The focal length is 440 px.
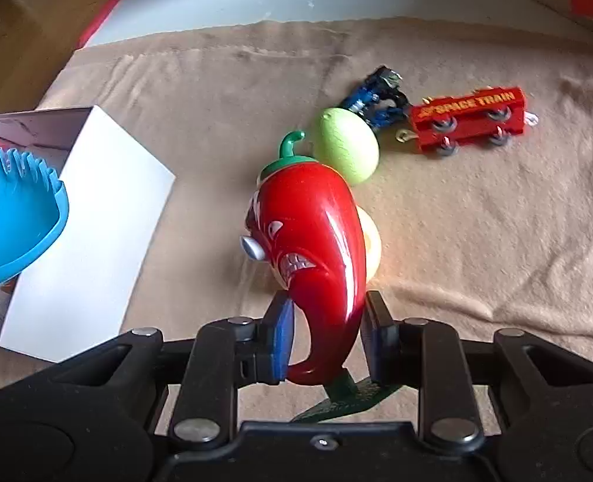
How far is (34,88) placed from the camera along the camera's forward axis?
1.204 metres

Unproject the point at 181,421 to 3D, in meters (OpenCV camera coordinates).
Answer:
(-0.018, 0.028, 0.062)

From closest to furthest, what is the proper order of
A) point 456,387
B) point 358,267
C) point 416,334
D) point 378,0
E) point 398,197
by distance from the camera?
point 456,387 → point 416,334 → point 358,267 → point 398,197 → point 378,0

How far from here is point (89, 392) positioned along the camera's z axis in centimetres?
6.6

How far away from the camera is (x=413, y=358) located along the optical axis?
0.313 feet

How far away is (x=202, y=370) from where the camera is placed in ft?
0.248

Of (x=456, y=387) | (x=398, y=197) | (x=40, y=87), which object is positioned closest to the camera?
(x=456, y=387)

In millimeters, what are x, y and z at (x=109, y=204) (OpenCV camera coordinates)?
(-140, -25, 304)

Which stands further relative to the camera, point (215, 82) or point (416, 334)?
point (215, 82)

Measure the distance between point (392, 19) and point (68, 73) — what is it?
1.509ft

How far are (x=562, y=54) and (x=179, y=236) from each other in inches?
13.66

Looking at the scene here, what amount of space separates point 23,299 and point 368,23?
14.33 inches

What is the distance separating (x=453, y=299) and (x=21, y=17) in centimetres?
233.2

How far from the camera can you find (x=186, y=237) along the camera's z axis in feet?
1.120

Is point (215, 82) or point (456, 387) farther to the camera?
point (215, 82)

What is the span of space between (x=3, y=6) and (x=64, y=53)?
1.506m

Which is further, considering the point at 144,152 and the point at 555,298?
the point at 144,152

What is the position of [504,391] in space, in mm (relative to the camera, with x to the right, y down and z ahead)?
(40, 30, 75)

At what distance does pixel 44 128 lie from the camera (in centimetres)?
35.6

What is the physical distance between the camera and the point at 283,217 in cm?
12.0

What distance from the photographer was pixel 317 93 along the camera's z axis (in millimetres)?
348

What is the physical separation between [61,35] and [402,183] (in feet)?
5.079

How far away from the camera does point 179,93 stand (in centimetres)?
41.6
